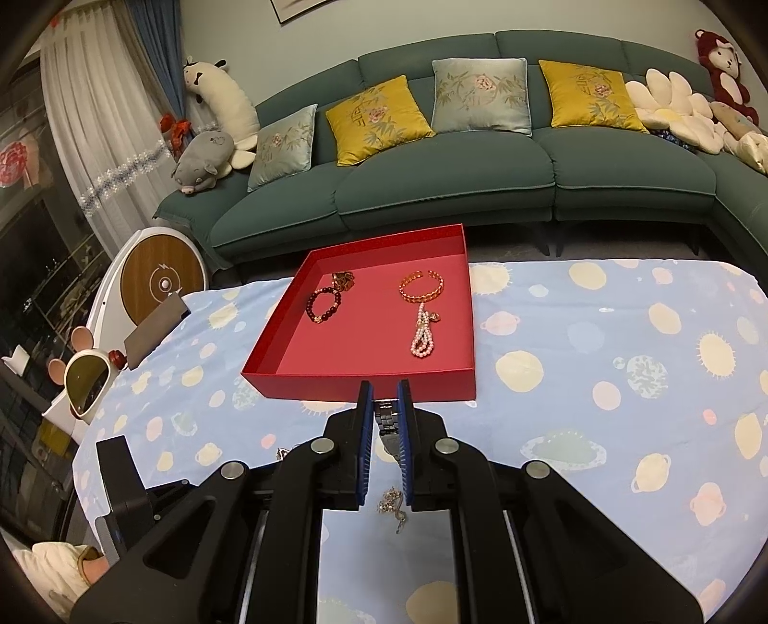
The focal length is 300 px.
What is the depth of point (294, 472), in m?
0.065
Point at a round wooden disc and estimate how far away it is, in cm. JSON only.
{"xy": [161, 267], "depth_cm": 100.5}
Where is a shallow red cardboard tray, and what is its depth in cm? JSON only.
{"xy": [300, 358], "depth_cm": 35.5}
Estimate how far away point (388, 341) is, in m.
0.334
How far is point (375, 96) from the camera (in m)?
1.054
